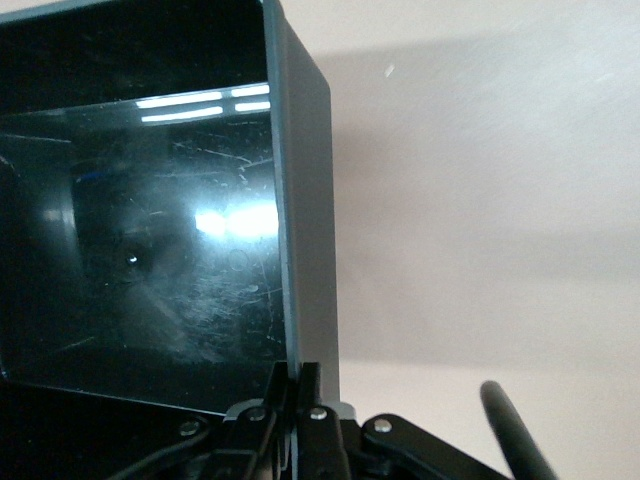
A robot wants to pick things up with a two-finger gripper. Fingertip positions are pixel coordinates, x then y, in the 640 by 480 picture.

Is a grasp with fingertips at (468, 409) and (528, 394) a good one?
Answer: Yes

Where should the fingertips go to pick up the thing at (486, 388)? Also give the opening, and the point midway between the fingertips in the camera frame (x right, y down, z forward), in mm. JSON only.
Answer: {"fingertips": [[471, 408], [526, 396]], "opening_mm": 48, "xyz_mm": [155, 142, 338]}

